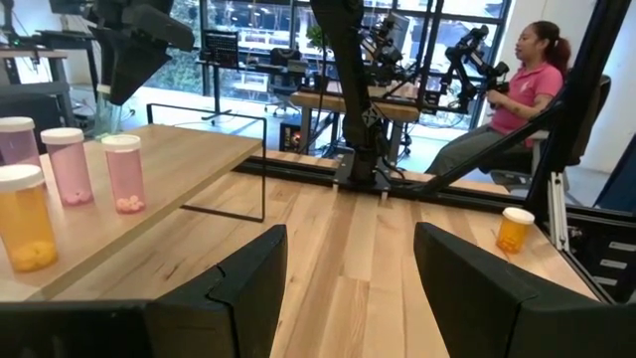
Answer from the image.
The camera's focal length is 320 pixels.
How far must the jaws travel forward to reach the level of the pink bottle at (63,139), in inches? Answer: about 5.9 inches
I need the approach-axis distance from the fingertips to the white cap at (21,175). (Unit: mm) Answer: about 75 millimeters
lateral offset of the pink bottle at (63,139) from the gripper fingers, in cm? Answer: 21.5 centimeters left
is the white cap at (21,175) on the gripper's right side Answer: no
